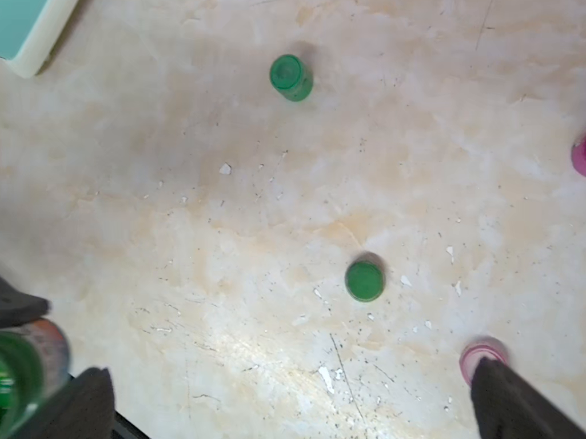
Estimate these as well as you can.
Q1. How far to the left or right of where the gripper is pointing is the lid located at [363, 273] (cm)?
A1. right 6.0

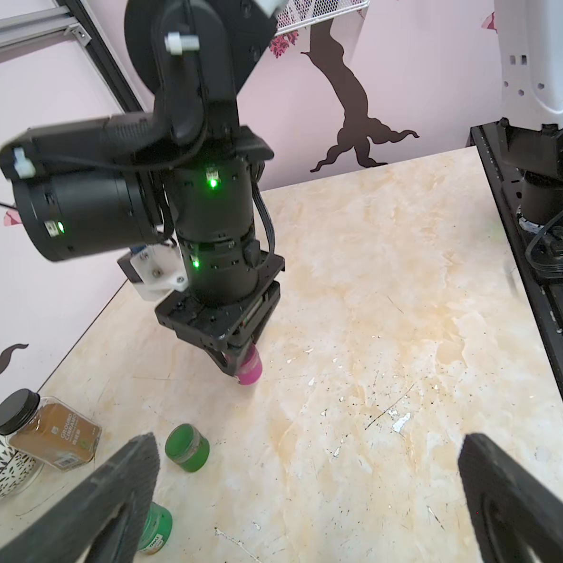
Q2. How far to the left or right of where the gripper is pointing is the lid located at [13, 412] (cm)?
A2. left 30.1

